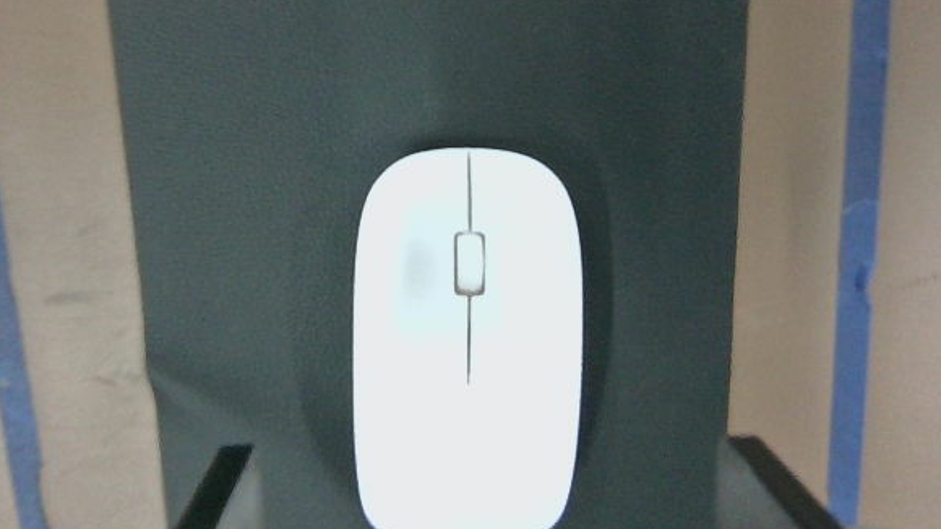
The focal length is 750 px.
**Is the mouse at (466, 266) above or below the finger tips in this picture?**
Above.

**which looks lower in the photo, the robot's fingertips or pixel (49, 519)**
Pixel (49, 519).

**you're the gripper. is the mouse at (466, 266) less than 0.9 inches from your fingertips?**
Nope.

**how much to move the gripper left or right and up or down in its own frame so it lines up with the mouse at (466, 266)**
Left: 0.1 inches, up: 1.4 inches.

